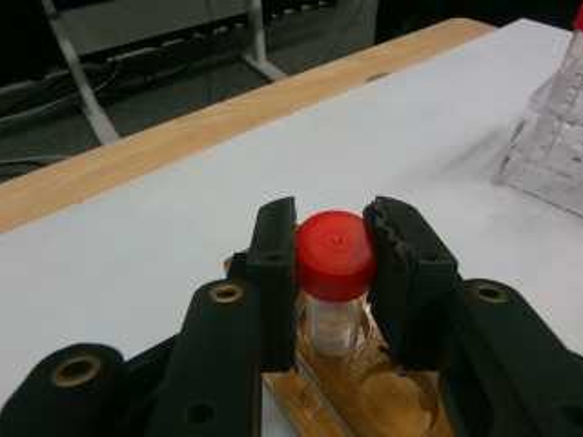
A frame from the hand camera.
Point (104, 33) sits 1465 mm from the camera.
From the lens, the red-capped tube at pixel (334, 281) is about 82 mm away.
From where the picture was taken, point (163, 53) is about 2022 mm away.
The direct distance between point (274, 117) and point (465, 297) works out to 376 mm.
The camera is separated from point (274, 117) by 421 mm.
